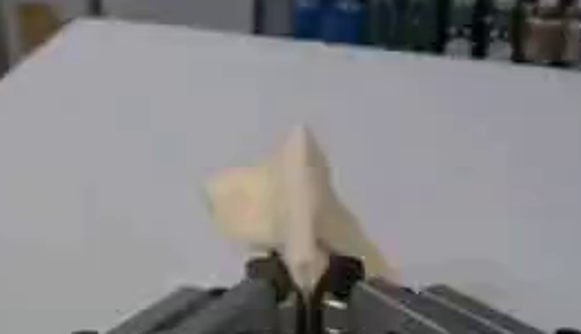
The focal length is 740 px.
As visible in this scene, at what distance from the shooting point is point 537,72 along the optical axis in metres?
0.596

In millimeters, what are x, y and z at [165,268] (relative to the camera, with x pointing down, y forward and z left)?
(53, 394, 67)

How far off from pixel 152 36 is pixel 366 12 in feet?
2.583

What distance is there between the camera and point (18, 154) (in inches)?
18.80

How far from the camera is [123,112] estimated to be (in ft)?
1.733

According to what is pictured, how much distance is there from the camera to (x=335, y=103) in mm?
547

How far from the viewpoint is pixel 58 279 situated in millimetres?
383

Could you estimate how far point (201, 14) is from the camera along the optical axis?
2.099 meters

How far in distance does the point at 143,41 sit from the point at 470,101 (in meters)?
0.279

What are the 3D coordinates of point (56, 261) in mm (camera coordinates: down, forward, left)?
(50, 394, 125)

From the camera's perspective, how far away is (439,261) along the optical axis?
406 mm

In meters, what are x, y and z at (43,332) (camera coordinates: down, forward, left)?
(0.078, 0.353, 0.118)

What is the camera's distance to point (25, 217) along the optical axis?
1.395ft

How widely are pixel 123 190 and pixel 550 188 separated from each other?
0.264 meters

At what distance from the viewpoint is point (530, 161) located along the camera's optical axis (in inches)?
19.37

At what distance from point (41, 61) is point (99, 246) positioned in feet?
0.815
